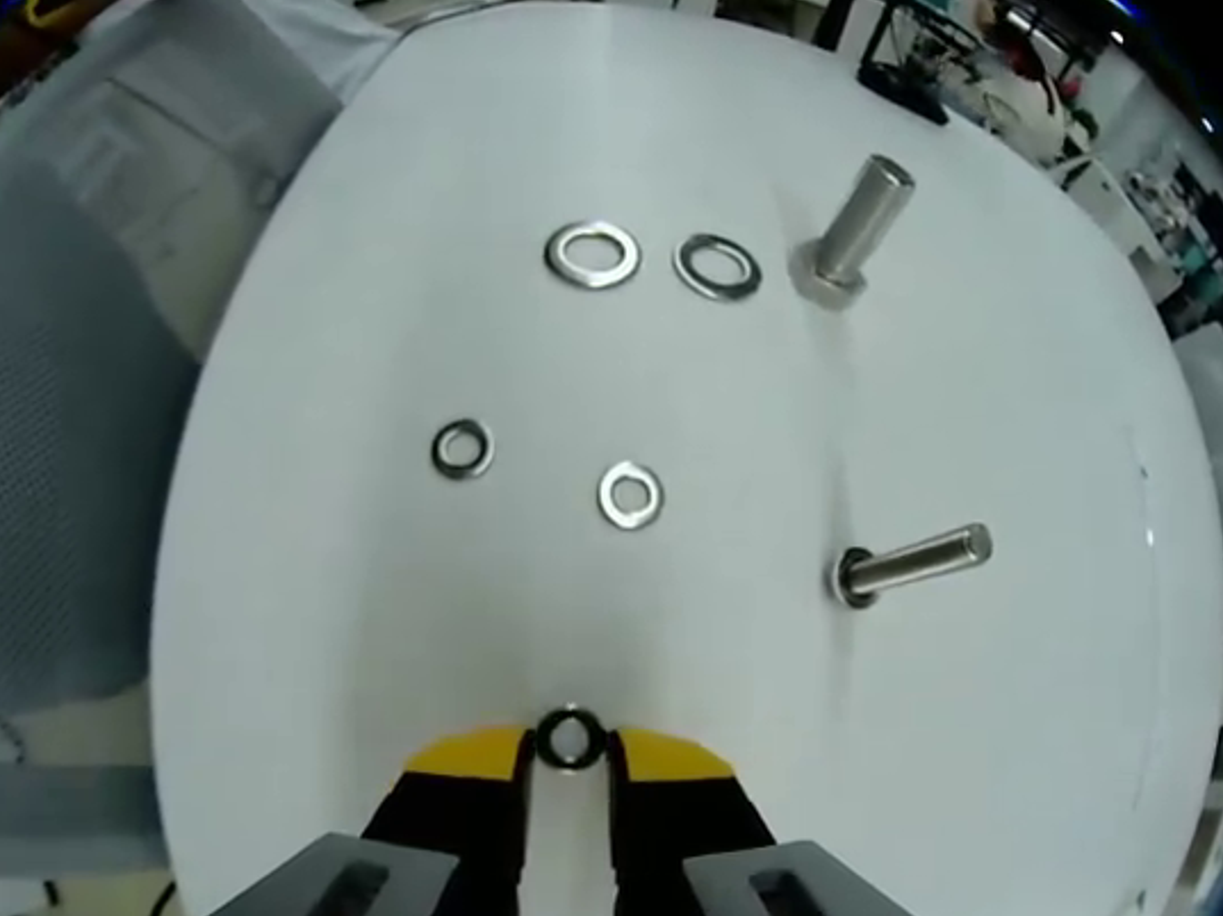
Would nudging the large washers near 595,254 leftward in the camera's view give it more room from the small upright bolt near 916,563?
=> Yes.
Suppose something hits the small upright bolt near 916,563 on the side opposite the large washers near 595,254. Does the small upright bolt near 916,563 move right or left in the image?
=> Left.
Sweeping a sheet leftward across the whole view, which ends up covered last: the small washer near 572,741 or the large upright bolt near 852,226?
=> The small washer.
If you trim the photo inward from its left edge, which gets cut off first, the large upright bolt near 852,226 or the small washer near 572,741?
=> The small washer.
